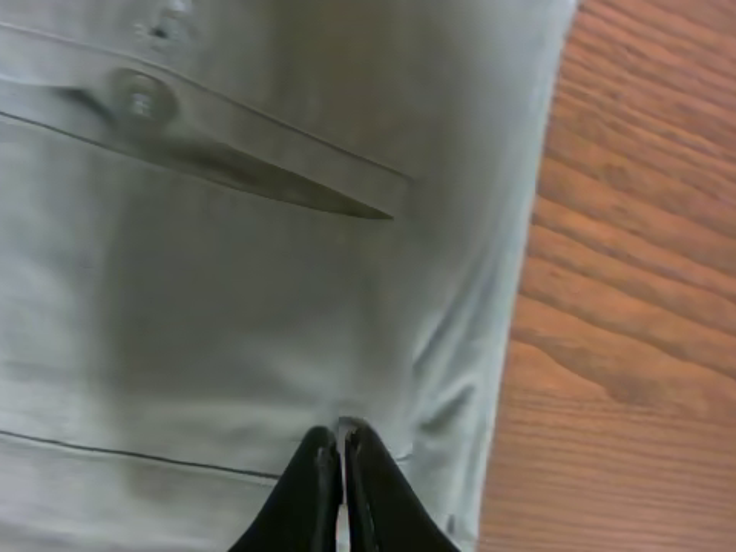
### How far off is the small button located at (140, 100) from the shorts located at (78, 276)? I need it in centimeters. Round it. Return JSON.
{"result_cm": 4}

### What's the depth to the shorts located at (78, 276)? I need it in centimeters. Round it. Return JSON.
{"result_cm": 12}

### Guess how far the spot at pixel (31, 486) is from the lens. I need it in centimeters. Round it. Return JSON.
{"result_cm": 12}

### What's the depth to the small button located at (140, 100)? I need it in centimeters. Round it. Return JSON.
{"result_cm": 11}

